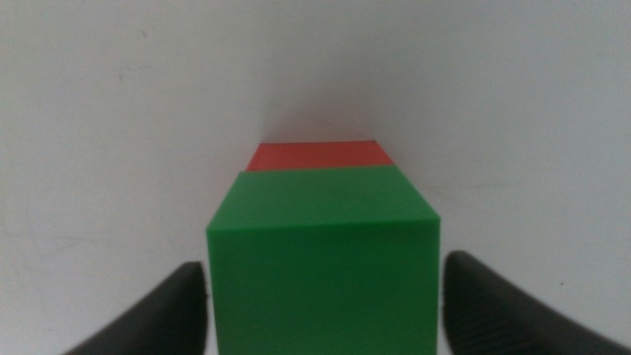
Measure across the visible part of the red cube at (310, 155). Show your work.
True span ~ 5.1 cm
Edges: (252, 157), (385, 153)
Span in the image = sqrt((385 - 252)**2 + (157 - 153)**2) = 133 px
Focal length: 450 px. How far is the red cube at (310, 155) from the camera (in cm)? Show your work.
Depth = focal length * true span / span in the image = 450 * 5.1 / 133 = 17.3 cm
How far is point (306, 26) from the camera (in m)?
0.176
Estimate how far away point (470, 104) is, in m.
0.186
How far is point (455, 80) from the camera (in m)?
0.183
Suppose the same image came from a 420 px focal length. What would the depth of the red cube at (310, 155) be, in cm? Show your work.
Depth = focal length * true span / span in the image = 420 * 5.1 / 133 = 16.1 cm
